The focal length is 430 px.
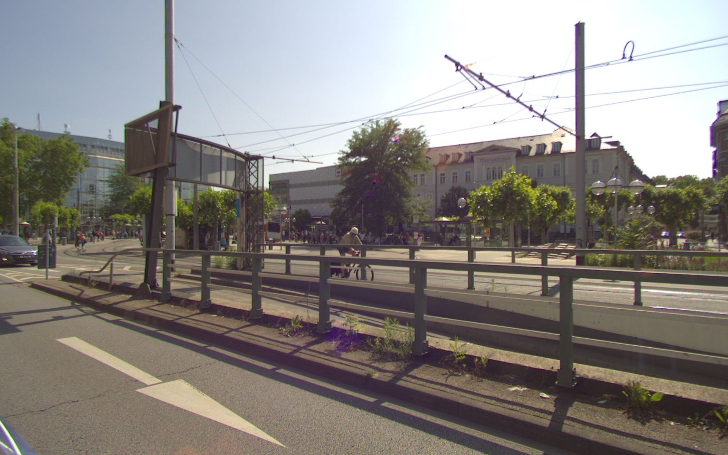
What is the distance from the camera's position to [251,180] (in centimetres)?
1464

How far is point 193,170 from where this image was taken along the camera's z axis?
11549mm

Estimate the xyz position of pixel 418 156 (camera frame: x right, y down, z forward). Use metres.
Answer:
(6.63, -8.53, 52.44)

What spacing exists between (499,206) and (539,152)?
5411 centimetres

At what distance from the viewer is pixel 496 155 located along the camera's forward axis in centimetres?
7329

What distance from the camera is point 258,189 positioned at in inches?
568

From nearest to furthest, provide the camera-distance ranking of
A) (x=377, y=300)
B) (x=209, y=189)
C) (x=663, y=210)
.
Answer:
1. (x=377, y=300)
2. (x=209, y=189)
3. (x=663, y=210)

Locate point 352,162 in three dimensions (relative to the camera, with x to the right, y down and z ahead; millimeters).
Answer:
(-1358, -7386, 49621)

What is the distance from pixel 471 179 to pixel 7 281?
69411mm

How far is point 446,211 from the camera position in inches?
2958

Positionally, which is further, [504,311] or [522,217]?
[522,217]

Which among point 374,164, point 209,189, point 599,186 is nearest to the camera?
point 209,189

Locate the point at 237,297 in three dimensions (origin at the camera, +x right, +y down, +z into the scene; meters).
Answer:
(-3.95, 2.12, 13.10)

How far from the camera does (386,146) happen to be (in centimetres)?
5194

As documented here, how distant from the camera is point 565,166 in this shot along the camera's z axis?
68081 mm

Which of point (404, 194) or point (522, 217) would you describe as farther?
point (404, 194)

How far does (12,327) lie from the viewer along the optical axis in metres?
7.87

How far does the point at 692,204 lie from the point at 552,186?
91.0ft

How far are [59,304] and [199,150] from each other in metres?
5.13

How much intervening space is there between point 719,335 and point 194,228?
31806mm

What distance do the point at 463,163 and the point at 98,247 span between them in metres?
62.3

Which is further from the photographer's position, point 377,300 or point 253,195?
point 253,195

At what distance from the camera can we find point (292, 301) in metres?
11.8
